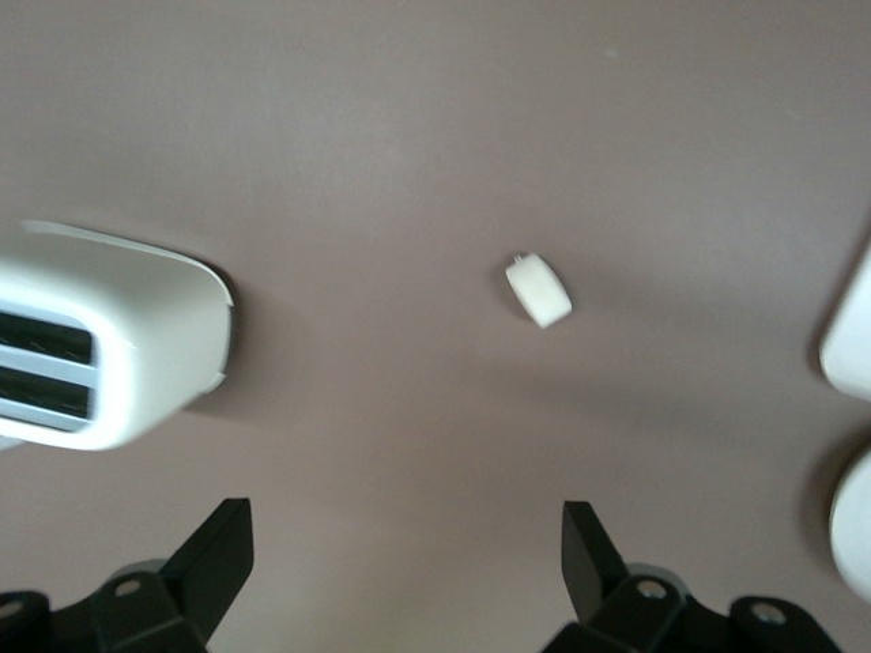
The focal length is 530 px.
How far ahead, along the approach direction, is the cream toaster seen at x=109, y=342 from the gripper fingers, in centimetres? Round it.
About 19cm.
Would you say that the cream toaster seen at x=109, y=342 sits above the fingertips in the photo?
Yes.
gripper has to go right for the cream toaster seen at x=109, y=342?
no
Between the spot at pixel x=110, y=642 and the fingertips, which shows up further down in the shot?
The spot at pixel x=110, y=642.
